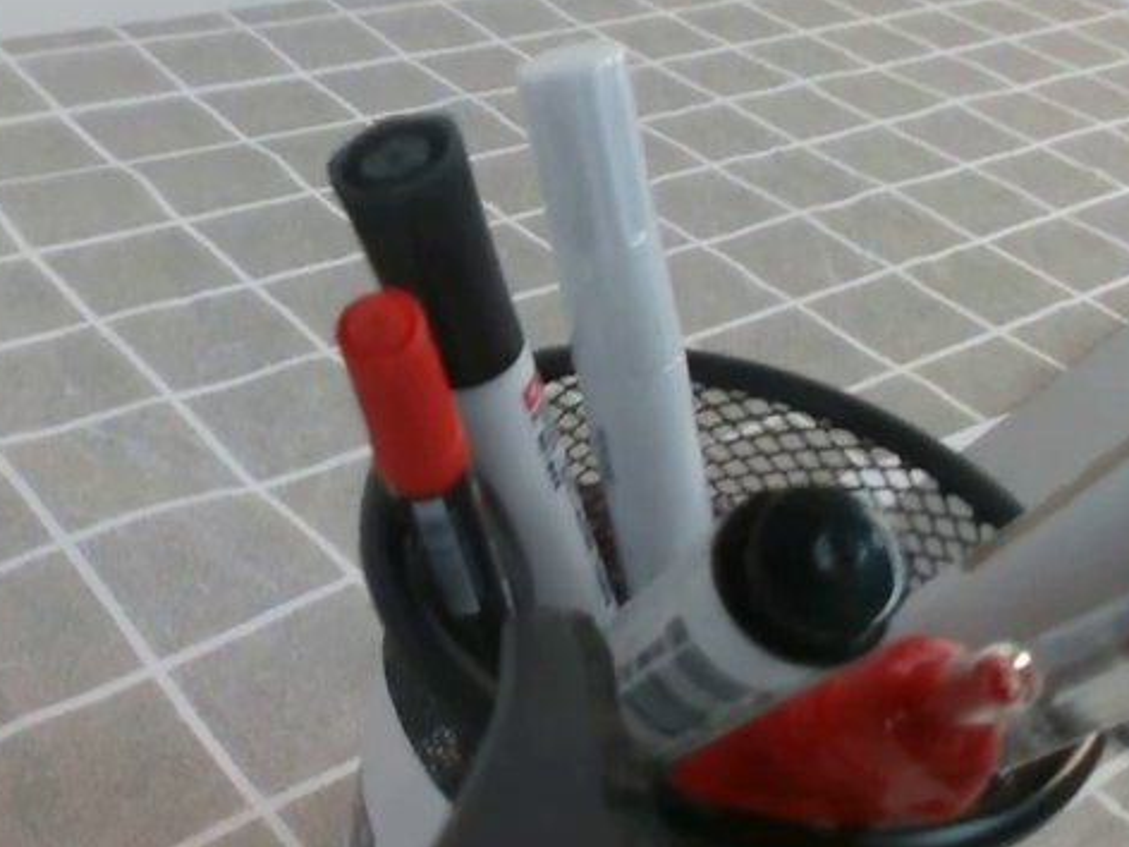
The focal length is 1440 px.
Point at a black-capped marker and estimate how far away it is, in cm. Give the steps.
Position in the image: (804, 573)
Edge pixels: (711, 543), (796, 690)
Apparent span = √((796 - 711)² + (690 - 543)²) = 170 px
Physical span ≈ 1.4 cm
Distance = focal length × physical span / apparent span = 1440 × 1.4 / 170 = 11.9 cm
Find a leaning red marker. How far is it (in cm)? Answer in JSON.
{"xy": [828, 738], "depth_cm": 13.0}
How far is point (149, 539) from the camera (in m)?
0.312
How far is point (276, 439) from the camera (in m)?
0.347
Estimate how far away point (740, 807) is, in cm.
14.3
